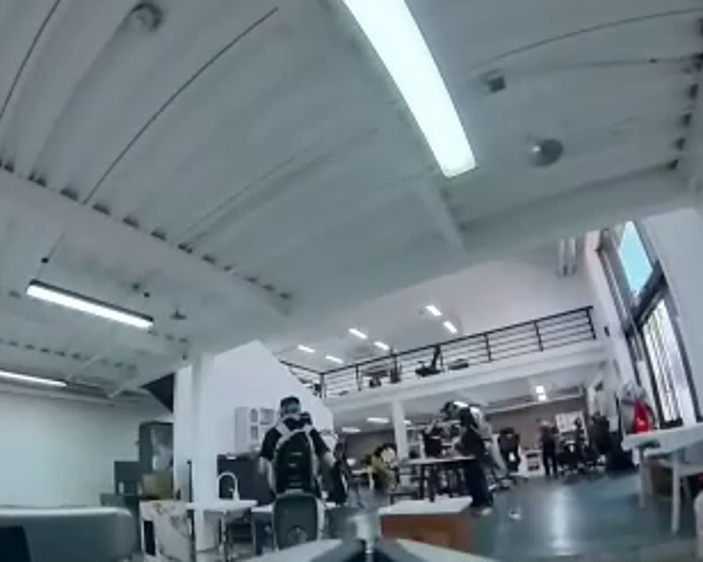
camera range to the spot at pixel (389, 138) (meters): 1.94
the spot at pixel (256, 117) observed depth (meters): 1.76
depth to the spot at pixel (405, 343) (meters): 5.63
closer one (the spot at pixel (183, 524), the spot at pixel (571, 234)): spot at pixel (571, 234)
proximity winner the spot at pixel (329, 142) vs the spot at pixel (60, 375): spot at pixel (329, 142)
the spot at pixel (329, 142)–the spot at pixel (60, 375) distance (meters): 5.08
